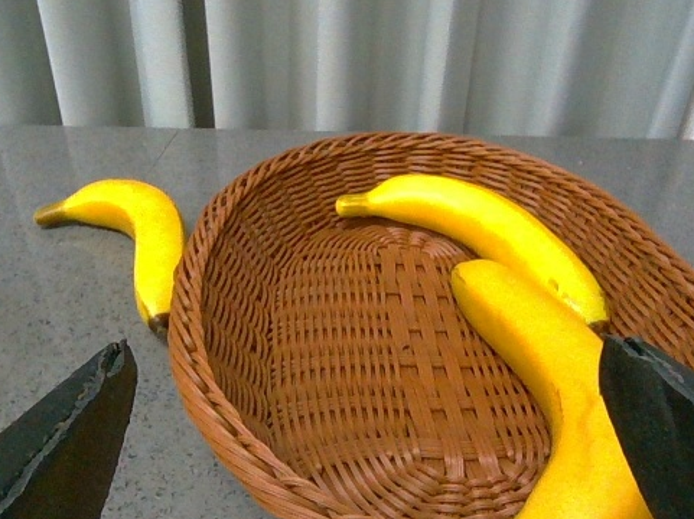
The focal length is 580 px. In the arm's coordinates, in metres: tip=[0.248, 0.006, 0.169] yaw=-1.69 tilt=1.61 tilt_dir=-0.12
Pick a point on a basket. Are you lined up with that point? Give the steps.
Basket: at (336, 379)
Where the gripper would land if lowered straight down: below the picture
Gap right in the picture: about 0.005 m
Gap up in the picture: about 0.146 m
Picture right, in the arm's axes = (cos(yaw), sin(yaw)) = (cos(-1.69), sin(-1.69)) = (-0.119, -0.993)
Picture up, in the arm's axes = (-sin(yaw), cos(yaw)) = (0.993, -0.119)
Move = gap right * picture right + gap up * picture up = 0.005 * (-0.119, -0.993) + 0.146 * (0.993, -0.119) = (0.144, -0.022) m
Target = tip + move = (0.248, 0.006) + (0.144, -0.022) = (0.392, -0.016) m
Distance to move = sqrt(0.144^2 + (-0.022)^2) = 0.146 m
Lined up (within 0.02 m)? 0.146 >= 0.02, so no
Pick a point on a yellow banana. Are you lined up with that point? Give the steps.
Yellow banana: at (458, 209)
Where the gripper would land if lowered straight down: below the picture
Gap right in the picture: about 0.092 m
Gap up in the picture: about 0.272 m
Picture right, in the arm's axes = (cos(yaw), sin(yaw)) = (cos(-1.69), sin(-1.69)) = (-0.119, -0.993)
Picture up, in the arm's axes = (-sin(yaw), cos(yaw)) = (0.993, -0.119)
Move = gap right * picture right + gap up * picture up = 0.092 * (-0.119, -0.993) + 0.272 * (0.993, -0.119) = (0.259, -0.124) m
Target = tip + move = (0.248, 0.006) + (0.259, -0.124) = (0.507, -0.118) m
Distance to move = sqrt(0.259^2 + (-0.124)^2) = 0.287 m
Lined up (within 0.02 m)? 0.287 >= 0.02, so no
